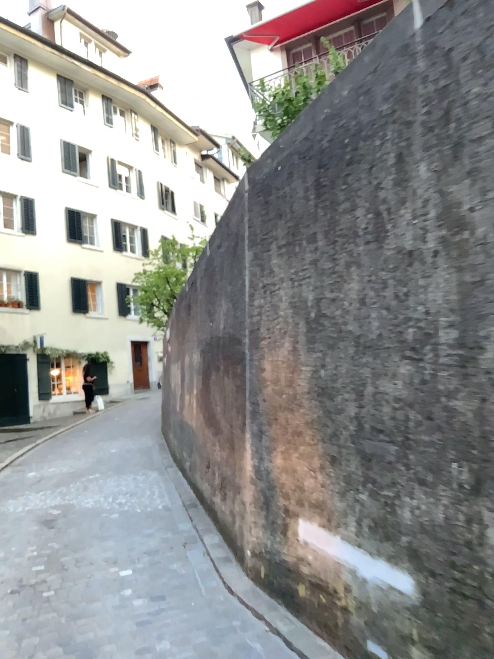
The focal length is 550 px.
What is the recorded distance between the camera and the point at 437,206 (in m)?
2.19

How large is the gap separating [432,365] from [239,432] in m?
2.01

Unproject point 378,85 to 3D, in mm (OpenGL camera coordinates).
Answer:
(627, 1124, -2621)

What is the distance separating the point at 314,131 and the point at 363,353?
4.36 ft

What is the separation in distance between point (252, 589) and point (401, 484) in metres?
1.58

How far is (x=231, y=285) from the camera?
14.6ft

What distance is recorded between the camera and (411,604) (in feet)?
7.13

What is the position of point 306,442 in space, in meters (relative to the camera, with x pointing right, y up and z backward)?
(0.33, -0.66, -3.01)

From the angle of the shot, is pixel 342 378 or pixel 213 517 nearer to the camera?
pixel 342 378

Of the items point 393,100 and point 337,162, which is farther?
point 337,162

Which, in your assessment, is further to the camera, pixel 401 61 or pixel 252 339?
pixel 252 339

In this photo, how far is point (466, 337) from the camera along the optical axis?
202 centimetres

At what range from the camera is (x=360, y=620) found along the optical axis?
2461mm

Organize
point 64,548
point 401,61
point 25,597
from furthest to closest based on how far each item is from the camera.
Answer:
point 64,548, point 25,597, point 401,61

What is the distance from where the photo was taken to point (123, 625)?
3111mm

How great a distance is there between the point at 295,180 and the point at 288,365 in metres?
1.10

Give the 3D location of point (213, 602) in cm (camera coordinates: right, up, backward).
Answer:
(-19, -167, -331)

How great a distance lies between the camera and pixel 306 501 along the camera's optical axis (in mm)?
2961

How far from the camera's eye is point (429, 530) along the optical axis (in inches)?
83.3

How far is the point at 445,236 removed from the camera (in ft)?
7.04

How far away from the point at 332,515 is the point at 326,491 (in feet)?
0.37

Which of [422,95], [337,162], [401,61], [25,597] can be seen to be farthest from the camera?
[25,597]

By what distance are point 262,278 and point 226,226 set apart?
1.39 m
